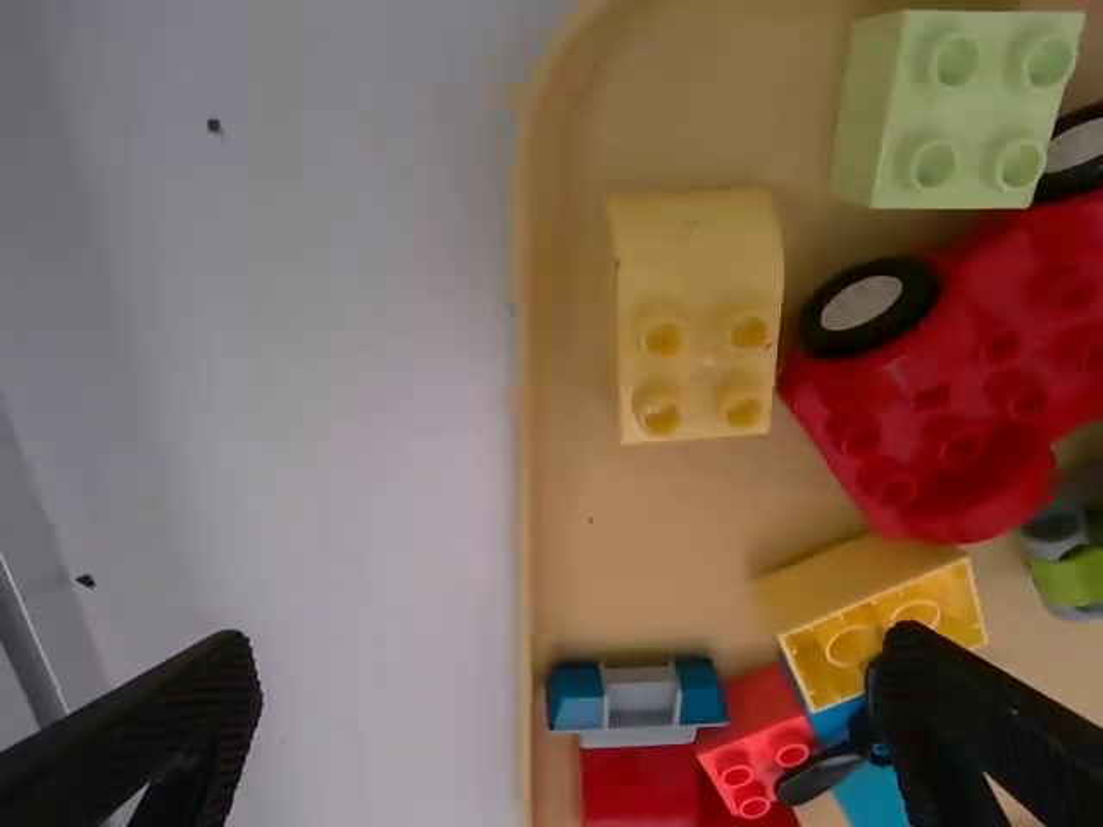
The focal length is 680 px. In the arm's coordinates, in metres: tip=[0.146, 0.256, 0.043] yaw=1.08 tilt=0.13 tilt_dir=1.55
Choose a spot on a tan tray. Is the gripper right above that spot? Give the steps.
Tan tray: pixel (529, 485)
Spot straight below the gripper: (537, 465)
Gap right in the picture ~ -0.002 m
Gap up in the picture ~ -0.008 m
Picture right, in the arm's axes = (cos(yaw), sin(yaw)) = (cos(1.08), sin(1.08)) = (0.471, 0.882)
Picture up, in the arm's axes = (-sin(yaw), cos(yaw)) = (-0.882, 0.471)
Move = gap right * picture right + gap up * picture up = -0.002 * (0.471, 0.882) + (-0.008) * (-0.882, 0.471) = (0.006, -0.006) m
Target = tip + move = (0.146, 0.256) + (0.006, -0.006) = (0.152, 0.250) m
Length of the move = sqrt(0.006**2 + (-0.006)**2) = 0.008 m
Lined up (within 0.02 m)? 0.008 < 0.02, so yes
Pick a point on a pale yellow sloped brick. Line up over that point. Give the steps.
Pale yellow sloped brick: pixel (698, 317)
Spot straight below the gripper: (537, 465)
Gap right in the picture ~ 0.030 m
Gap up in the picture ~ 0.037 m
Picture right, in the arm's axes = (cos(yaw), sin(yaw)) = (cos(1.08), sin(1.08)) = (0.471, 0.882)
Picture up, in the arm's axes = (-sin(yaw), cos(yaw)) = (-0.882, 0.471)
Move = gap right * picture right + gap up * picture up = 0.030 * (0.471, 0.882) + 0.037 * (-0.882, 0.471) = (-0.019, 0.044) m
Target = tip + move = (0.146, 0.256) + (-0.019, 0.044) = (0.127, 0.300) m
Length of the move = sqrt((-0.019)**2 + 0.044**2) = 0.048 m
Lined up before the move (within 0.02 m)? 0.048 >= 0.02, so no
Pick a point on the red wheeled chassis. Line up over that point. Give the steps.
Red wheeled chassis: pixel (1034, 293)
Spot straight below the gripper: (537, 465)
Gap right in the picture ~ 0.096 m
Gap up in the picture ~ 0.040 m
Picture right, in the arm's axes = (cos(yaw), sin(yaw)) = (cos(1.08), sin(1.08)) = (0.471, 0.882)
Picture up, in the arm's axes = (-sin(yaw), cos(yaw)) = (-0.882, 0.471)
Move = gap right * picture right + gap up * picture up = 0.096 * (0.471, 0.882) + 0.040 * (-0.882, 0.471) = (0.010, 0.104) m
Target = tip + move = (0.146, 0.256) + (0.010, 0.104) = (0.156, 0.360) m
Length of the move = sqrt(0.010**2 + 0.104**2) = 0.104 m
Lined up before the move (within 0.02 m)? 0.104 >= 0.02, so no
